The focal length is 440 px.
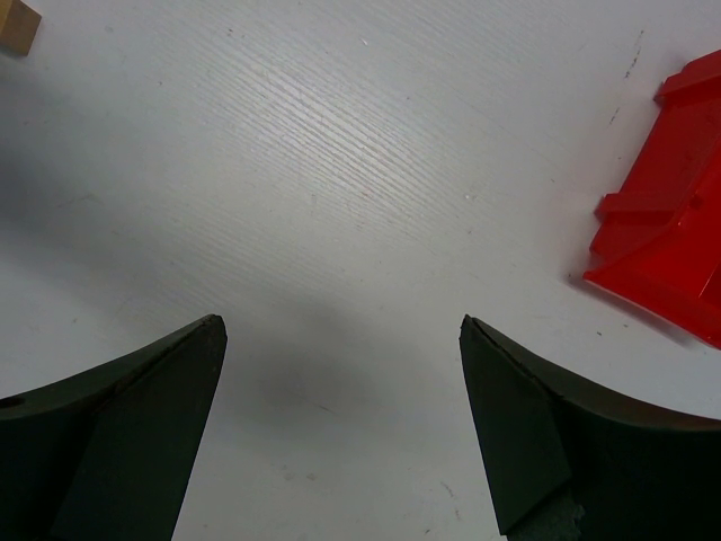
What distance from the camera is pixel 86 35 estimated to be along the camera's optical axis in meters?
0.260

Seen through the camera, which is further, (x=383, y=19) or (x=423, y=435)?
(x=423, y=435)

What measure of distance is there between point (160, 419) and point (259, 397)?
207 millimetres

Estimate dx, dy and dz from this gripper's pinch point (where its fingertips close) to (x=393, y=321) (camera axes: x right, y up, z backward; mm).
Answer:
(29, -14, -156)

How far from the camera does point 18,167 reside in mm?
266

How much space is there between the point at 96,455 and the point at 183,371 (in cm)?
3.7

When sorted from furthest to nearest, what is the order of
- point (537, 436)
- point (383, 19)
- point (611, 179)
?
1. point (611, 179)
2. point (383, 19)
3. point (537, 436)

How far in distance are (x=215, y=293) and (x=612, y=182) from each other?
285 mm

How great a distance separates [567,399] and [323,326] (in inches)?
9.03

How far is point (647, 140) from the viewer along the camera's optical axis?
30.8cm

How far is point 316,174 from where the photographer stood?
0.287 metres

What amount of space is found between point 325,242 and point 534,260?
5.84 inches

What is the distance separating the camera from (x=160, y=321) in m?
0.288

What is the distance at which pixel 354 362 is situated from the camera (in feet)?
1.005

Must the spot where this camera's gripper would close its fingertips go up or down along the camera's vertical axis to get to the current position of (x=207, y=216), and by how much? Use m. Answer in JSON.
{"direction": "up", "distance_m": 0.055}

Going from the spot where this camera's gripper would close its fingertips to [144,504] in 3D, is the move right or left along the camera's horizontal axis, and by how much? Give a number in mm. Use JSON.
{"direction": "left", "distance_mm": 41}

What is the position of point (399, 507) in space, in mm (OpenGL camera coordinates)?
(29, -171, -325)

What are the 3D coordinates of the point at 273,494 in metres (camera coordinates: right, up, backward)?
(-0.063, -0.155, -0.313)

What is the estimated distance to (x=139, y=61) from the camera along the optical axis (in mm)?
266

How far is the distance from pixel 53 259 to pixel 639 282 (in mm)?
370

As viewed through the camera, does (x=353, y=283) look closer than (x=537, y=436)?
No

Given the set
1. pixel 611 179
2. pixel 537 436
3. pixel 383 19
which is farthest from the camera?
pixel 611 179

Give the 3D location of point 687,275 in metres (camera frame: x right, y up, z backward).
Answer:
(0.242, 0.001, -0.324)

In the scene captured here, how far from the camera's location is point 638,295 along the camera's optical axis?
0.938 feet

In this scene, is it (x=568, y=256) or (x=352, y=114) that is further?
(x=568, y=256)

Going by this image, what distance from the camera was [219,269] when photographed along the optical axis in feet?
0.944

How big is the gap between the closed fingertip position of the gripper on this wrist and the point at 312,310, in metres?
0.151
